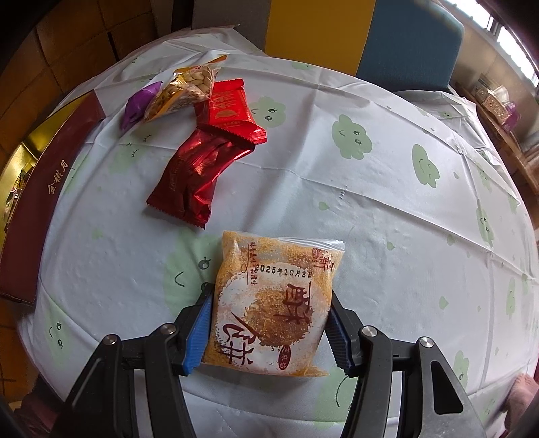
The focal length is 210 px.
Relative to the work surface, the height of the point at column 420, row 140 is 0.0 centimeters.
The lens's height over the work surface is 12.3 centimeters.
